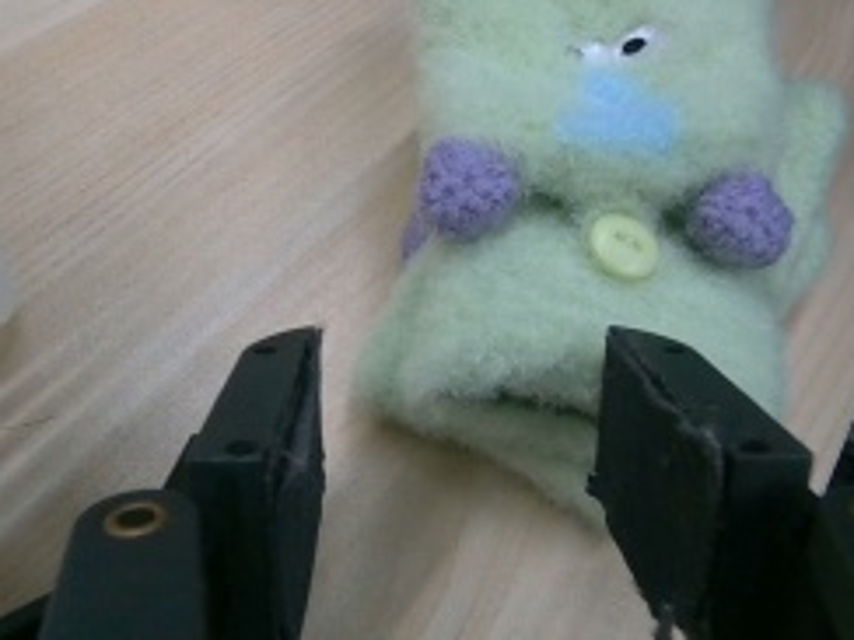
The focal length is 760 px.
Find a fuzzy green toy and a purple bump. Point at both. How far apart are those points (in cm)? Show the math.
Fuzzy green toy: pixel (631, 148), depth ≈ 12.6 cm
Purple bump: pixel (740, 225), depth ≈ 12.2 cm
Gap across the image ≈ 2.1 cm
Depth gap = 12.6 − 12.2 = 0.4 cm
Straight-line distance = √(gap across the image² + depth gap²) = √(2.1² + 0.4²) = 2.1 cm
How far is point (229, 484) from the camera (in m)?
0.07
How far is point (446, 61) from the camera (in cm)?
13.9
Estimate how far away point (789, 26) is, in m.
0.23
